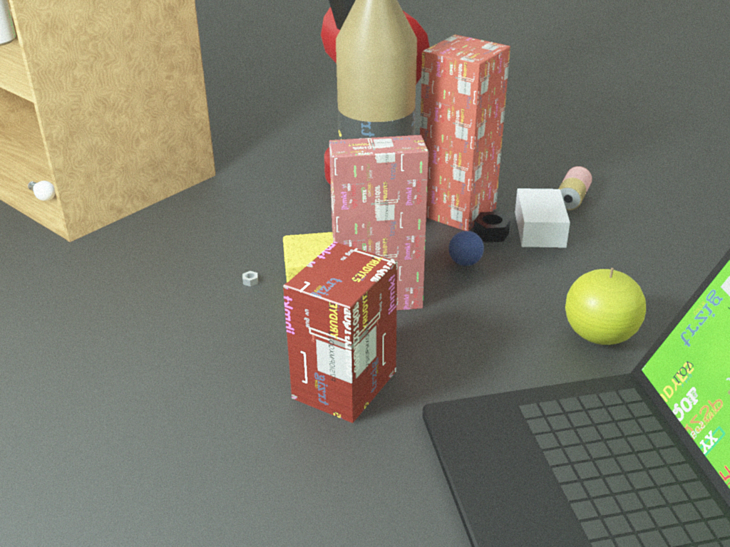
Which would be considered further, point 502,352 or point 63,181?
point 63,181

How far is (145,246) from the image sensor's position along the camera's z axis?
1006mm

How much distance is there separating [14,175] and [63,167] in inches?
8.69

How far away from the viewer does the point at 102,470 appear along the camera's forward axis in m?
0.710

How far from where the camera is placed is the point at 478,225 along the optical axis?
1.006m

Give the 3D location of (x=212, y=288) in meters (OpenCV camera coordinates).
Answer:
(-0.168, 0.016, 0.933)

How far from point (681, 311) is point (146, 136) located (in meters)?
0.658

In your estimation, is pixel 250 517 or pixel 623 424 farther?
pixel 623 424

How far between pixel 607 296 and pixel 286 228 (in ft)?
1.347

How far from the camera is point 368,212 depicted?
82.4 centimetres

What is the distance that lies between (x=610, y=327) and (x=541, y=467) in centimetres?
17.9

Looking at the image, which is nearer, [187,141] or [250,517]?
[250,517]

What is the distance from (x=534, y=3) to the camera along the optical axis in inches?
71.61

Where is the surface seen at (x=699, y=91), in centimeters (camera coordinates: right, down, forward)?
(55.4, -30.1, 139.5)

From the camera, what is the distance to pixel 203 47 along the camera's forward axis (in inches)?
62.98

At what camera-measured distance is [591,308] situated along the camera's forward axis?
80.6cm

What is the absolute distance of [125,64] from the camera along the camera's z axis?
3.233ft
